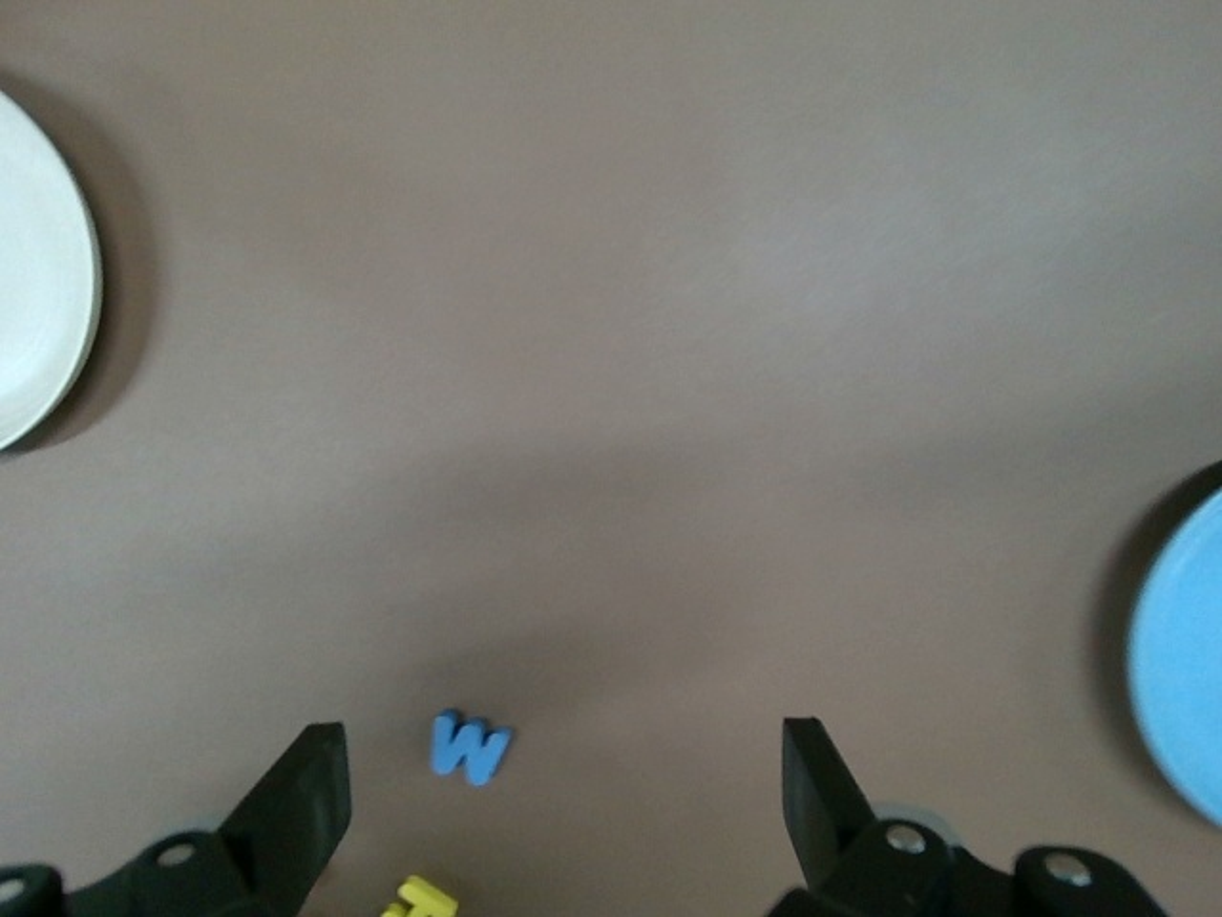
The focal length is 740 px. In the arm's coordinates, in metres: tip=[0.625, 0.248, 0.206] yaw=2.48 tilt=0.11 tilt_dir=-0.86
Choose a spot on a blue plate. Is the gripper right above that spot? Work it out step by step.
Blue plate: pixel (1177, 621)
Going straight down, the gripper lands at: (632, 541)
Error right in the picture ~ 0.255 m
Error up in the picture ~ -0.036 m
Picture right, in the arm's axes = (cos(yaw), sin(yaw)) = (cos(2.48), sin(2.48)) = (-0.789, 0.614)
Picture up, in the arm's axes = (-sin(yaw), cos(yaw)) = (-0.614, -0.789)
Move = error right * picture right + error up * picture up = 0.255 * (-0.789, 0.614) + (-0.036) * (-0.614, -0.789) = (-0.179, 0.185) m
New position = tip + move = (0.625, 0.248) + (-0.179, 0.185) = (0.446, 0.433) m
Length of the move = sqrt((-0.179)**2 + 0.185**2) = 0.257 m
Lined up (within 0.02 m)? 0.257 >= 0.02, so no
